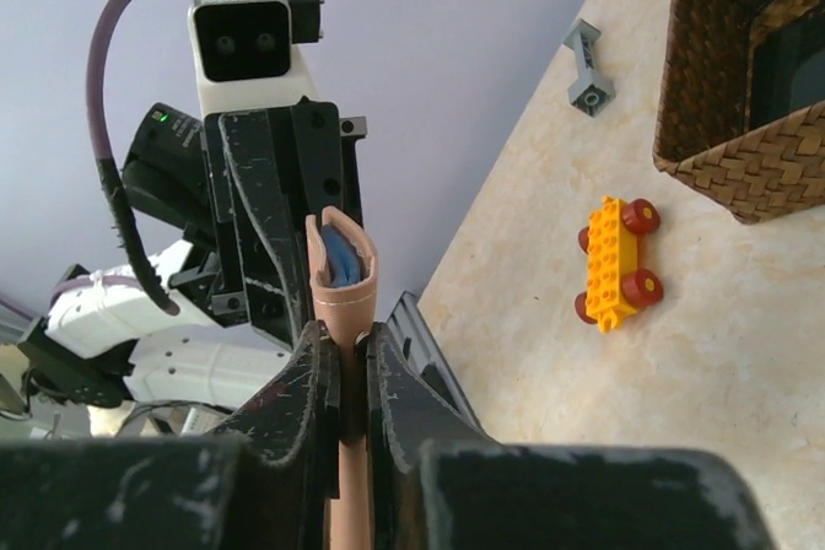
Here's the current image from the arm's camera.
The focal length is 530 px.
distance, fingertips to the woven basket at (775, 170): 27.2 centimetres
